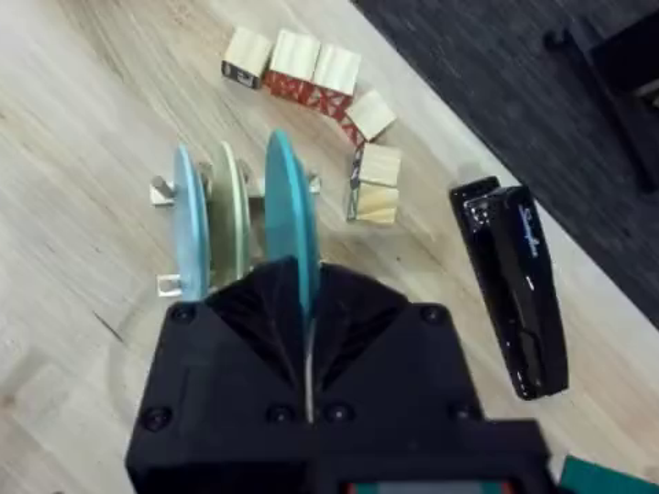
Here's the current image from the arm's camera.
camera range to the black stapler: 374 mm
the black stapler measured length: 174 mm
